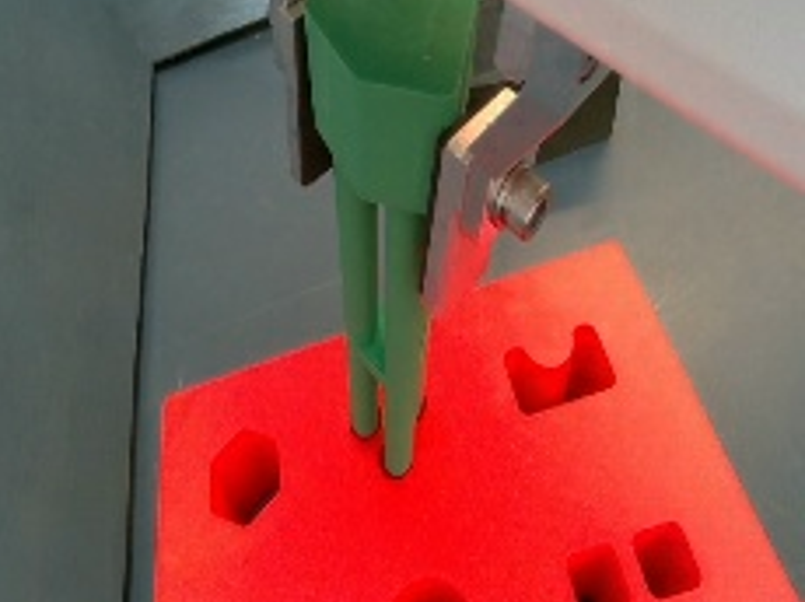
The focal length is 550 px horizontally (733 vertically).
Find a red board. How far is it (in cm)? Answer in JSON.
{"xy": [568, 502], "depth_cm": 21.1}
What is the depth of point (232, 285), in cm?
36.8
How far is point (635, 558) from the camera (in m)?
0.197
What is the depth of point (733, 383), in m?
0.270
